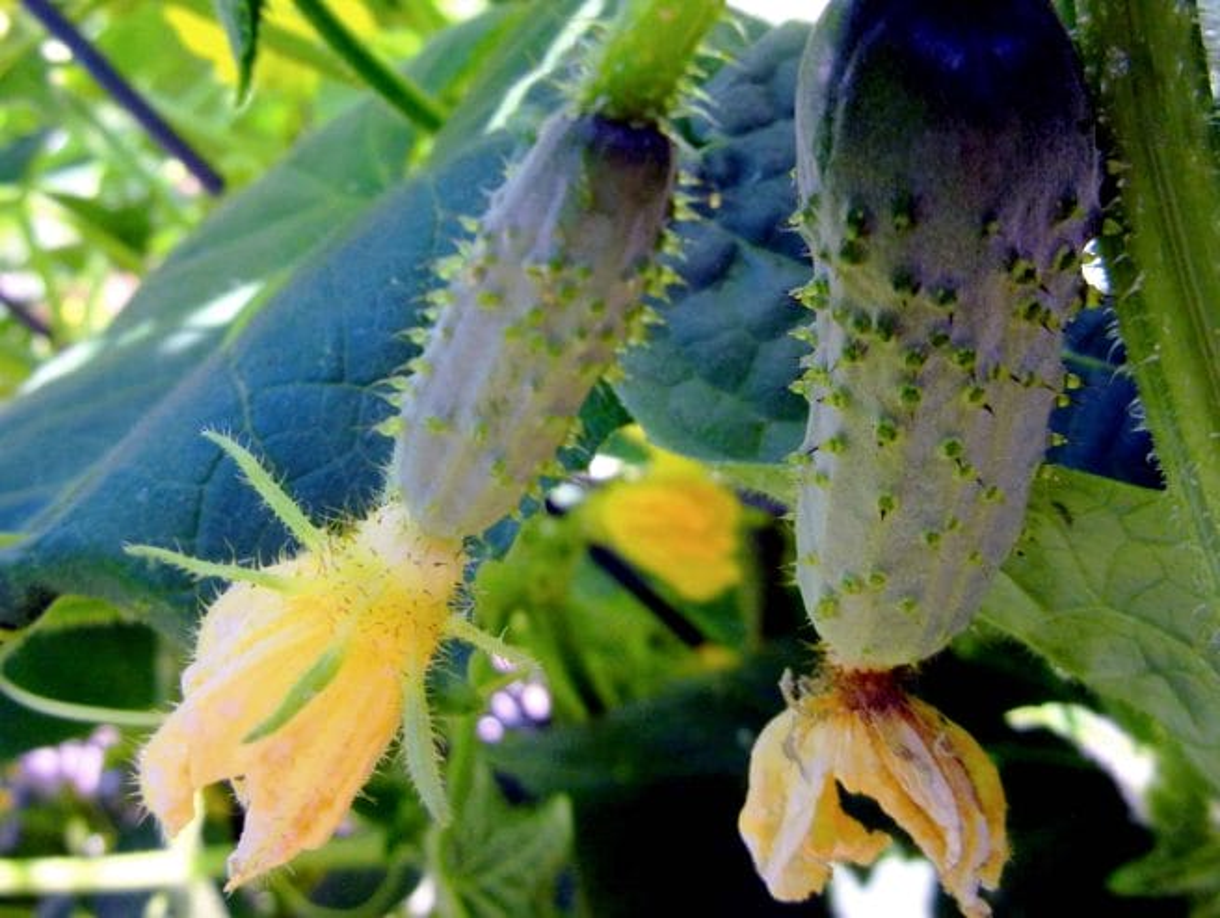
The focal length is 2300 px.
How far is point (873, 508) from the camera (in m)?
0.192
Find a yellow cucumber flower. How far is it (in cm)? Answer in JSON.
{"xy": [309, 677], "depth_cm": 19.5}
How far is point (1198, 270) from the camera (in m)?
0.188
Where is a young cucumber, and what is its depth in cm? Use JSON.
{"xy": [532, 318], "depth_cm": 20.5}
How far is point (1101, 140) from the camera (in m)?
0.189
